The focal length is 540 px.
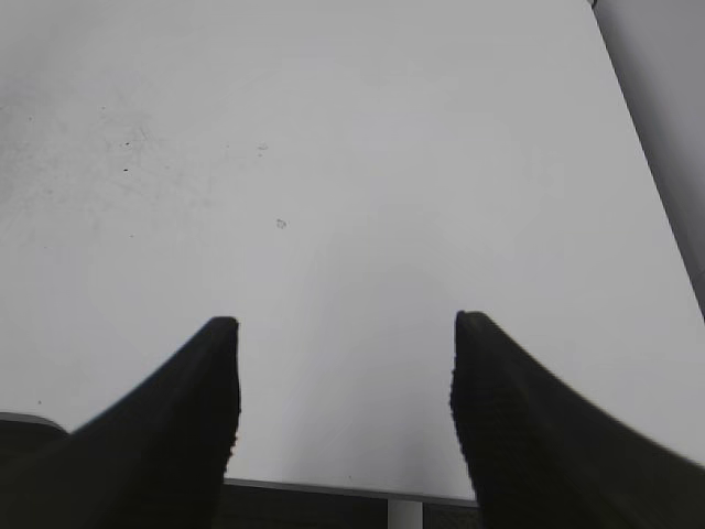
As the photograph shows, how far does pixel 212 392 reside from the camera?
0.316 ft

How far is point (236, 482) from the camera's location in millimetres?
305

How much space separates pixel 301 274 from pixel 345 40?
28.5 cm

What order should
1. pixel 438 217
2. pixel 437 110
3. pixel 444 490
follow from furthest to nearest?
pixel 437 110 → pixel 438 217 → pixel 444 490

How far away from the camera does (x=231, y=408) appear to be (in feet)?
0.361

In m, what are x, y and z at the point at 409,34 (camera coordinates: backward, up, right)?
(-0.565, 0.218, 0.056)

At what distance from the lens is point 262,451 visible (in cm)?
31.3

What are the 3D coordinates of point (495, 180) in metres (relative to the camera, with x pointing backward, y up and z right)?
(-0.454, 0.054, 0.118)

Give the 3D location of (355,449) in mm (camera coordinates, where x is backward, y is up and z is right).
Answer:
(-318, -120, 0)

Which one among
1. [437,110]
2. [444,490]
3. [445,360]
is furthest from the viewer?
[437,110]

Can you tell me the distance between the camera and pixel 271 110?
481mm

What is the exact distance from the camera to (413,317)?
0.372 meters

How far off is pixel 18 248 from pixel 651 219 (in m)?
0.478

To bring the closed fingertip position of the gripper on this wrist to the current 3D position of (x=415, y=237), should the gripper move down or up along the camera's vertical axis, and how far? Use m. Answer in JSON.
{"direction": "up", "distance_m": 0.031}

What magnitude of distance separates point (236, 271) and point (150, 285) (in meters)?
0.057

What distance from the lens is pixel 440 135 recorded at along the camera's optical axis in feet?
1.579

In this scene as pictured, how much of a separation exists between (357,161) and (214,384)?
370 mm

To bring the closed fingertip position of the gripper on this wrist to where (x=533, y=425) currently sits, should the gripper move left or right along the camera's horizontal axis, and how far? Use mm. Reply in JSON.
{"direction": "right", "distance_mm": 26}

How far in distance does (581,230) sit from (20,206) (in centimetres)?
42.4

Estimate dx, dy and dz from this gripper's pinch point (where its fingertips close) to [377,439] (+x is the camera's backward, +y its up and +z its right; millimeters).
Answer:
(-201, -90, 14)

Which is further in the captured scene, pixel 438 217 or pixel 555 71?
pixel 555 71

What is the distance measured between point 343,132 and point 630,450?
1.390ft

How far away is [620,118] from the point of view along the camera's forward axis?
514 mm

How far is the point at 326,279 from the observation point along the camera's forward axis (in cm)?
38.4

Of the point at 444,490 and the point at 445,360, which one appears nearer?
the point at 444,490

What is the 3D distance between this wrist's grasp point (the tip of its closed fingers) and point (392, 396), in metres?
0.230

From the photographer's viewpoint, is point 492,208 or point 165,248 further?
point 492,208
